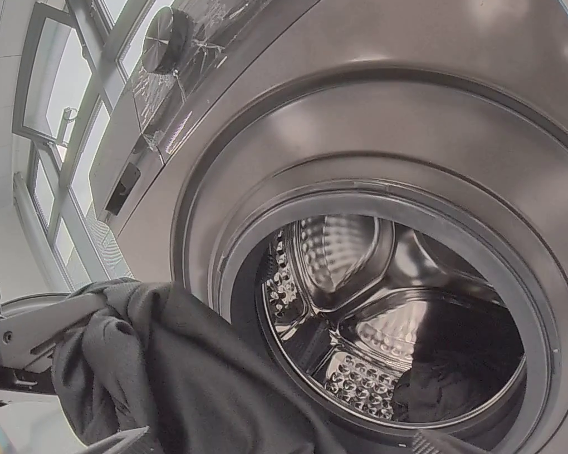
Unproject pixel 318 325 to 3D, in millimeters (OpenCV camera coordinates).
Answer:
(71, 199, 563)

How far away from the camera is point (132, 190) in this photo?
32.8 centimetres

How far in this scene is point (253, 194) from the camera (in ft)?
0.791

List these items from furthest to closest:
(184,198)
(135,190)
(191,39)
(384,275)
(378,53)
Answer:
(384,275), (135,190), (184,198), (191,39), (378,53)

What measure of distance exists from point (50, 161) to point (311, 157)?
3.307 m

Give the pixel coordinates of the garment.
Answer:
[241,439]

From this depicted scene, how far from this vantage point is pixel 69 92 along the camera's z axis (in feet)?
6.199

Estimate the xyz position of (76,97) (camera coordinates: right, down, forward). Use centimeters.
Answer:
(-152.8, -104.7, 184.5)

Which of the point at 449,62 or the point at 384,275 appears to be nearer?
the point at 449,62

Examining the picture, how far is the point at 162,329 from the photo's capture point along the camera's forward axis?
0.126m

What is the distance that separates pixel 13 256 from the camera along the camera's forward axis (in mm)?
2819

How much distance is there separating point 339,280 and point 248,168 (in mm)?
375

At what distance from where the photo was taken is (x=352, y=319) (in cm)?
56.0

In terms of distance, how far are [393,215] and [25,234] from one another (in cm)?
445.5

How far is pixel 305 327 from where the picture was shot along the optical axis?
0.558m

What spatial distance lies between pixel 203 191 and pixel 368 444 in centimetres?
34.7

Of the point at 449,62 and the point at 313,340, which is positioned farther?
the point at 313,340

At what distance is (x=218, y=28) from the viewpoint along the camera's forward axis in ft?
0.627
